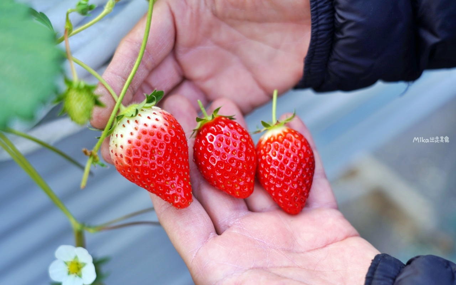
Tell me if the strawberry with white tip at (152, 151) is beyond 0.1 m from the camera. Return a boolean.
True
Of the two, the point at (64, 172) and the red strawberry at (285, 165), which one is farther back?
point at (64, 172)
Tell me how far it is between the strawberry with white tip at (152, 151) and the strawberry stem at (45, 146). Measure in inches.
2.3
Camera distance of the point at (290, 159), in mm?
258
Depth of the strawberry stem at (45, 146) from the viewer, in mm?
244
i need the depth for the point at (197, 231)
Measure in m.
0.235
